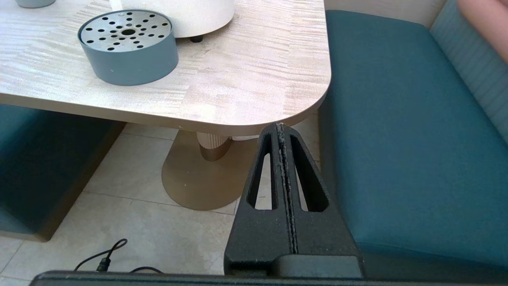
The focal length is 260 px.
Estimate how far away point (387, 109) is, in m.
0.73
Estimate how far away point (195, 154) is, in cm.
105.5
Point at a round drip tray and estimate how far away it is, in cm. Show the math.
Location: (126, 37)
Opposite edges: (87, 55), (174, 38)
Span in pixels = √((174 - 87)² + (55 - 38)²) = 89 px
Physical span ≈ 11.9 cm
Depth = focal length × physical span / span in pixels = 260 × 11.9 / 89 = 34.8 cm
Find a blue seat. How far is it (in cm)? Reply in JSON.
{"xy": [415, 148], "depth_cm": 64.2}
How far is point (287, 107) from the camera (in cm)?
36.8
